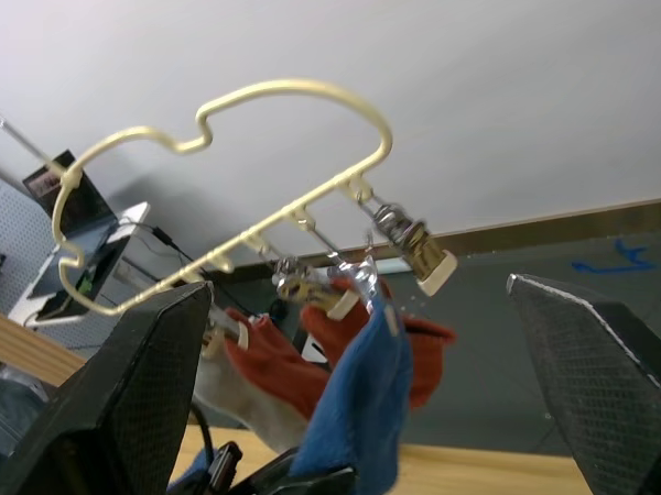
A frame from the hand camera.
Prompt: Nearer to camera: the spot at (55, 308), or the spot at (617, 311)?
Response: the spot at (617, 311)

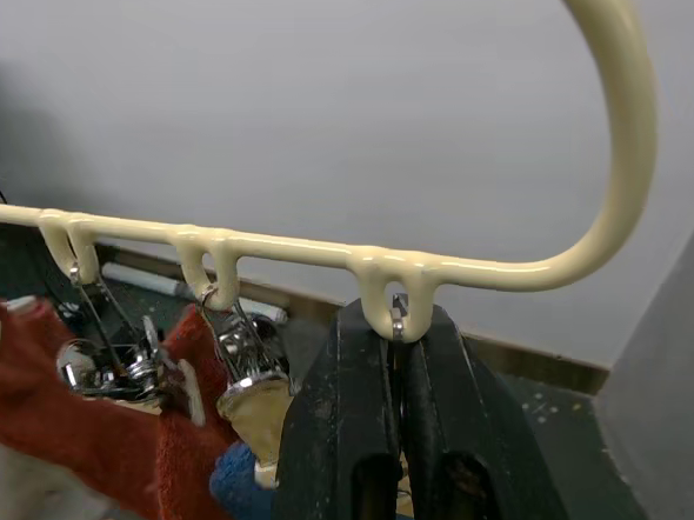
Prompt: Nearer to camera: the spot at (184, 251), or the spot at (639, 41)?
Response: the spot at (639, 41)

